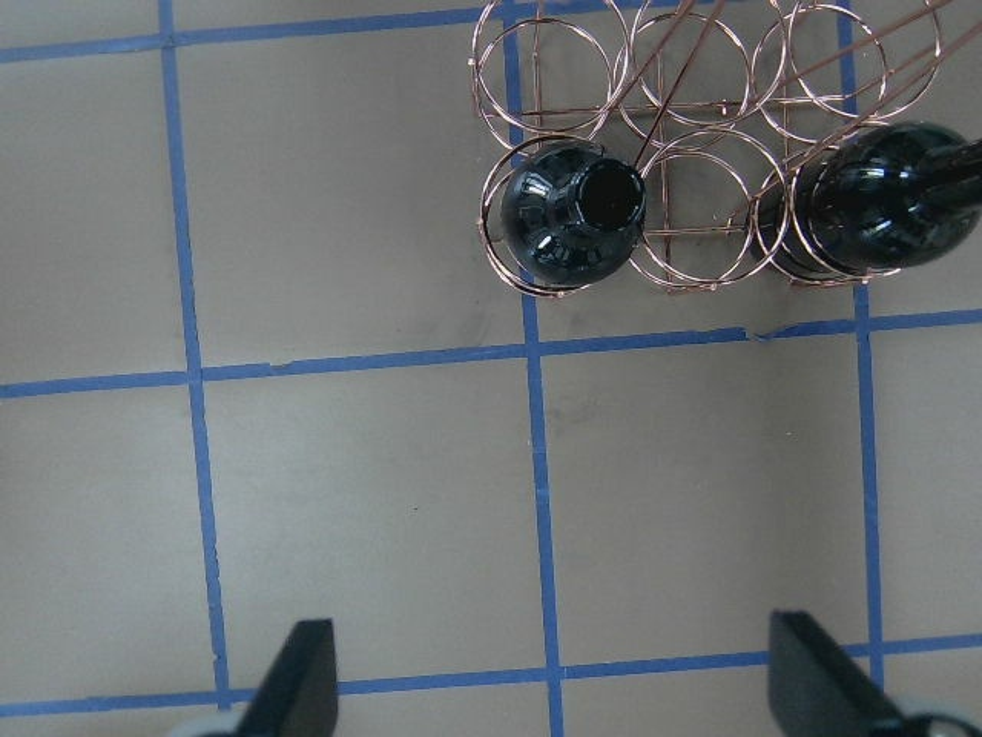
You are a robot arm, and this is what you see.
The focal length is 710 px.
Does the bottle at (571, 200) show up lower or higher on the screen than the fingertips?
higher
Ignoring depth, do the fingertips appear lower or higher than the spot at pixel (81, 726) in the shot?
higher
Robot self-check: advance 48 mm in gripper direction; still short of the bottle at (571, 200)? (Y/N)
Y
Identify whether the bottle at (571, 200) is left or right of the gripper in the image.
right
